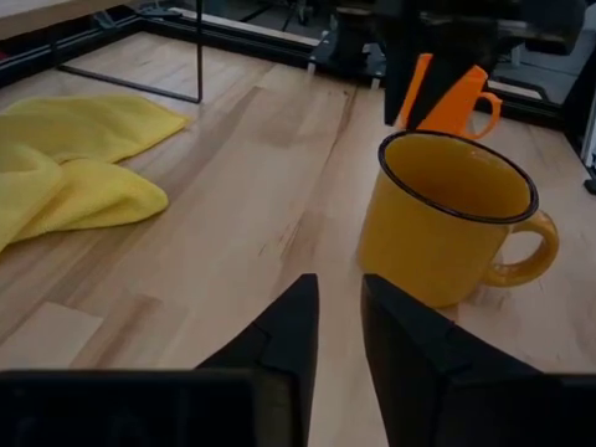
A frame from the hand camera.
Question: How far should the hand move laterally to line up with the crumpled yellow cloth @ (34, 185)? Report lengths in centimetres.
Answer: Left: 20.4 cm

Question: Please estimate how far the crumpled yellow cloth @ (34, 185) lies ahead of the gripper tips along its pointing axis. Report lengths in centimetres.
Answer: 17.5 cm

